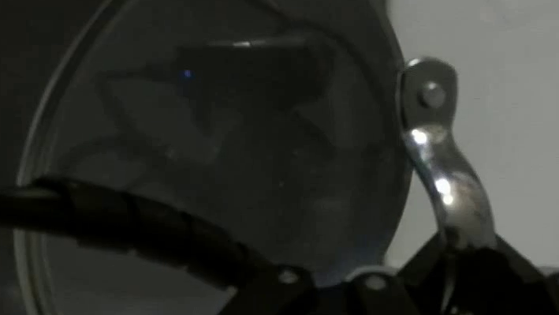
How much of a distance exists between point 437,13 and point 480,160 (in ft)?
0.301

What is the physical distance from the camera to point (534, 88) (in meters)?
0.333

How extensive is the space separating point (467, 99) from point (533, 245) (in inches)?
4.48

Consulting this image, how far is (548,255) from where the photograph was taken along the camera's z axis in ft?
1.197

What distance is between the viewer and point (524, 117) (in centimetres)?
33.7

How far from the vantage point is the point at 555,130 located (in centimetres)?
34.3

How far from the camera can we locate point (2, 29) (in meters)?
0.234

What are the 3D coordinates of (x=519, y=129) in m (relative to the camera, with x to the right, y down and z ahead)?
(0.145, -0.017, 0.339)

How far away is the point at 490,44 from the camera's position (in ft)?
1.057

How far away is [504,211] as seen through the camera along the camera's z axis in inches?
13.84

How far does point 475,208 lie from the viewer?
5.63 inches

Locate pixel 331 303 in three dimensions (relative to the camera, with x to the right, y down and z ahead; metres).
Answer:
(0.011, 0.031, 0.122)

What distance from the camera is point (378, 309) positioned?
4.12 inches

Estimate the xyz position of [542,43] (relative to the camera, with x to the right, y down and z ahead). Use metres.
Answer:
(0.153, -0.067, 0.327)
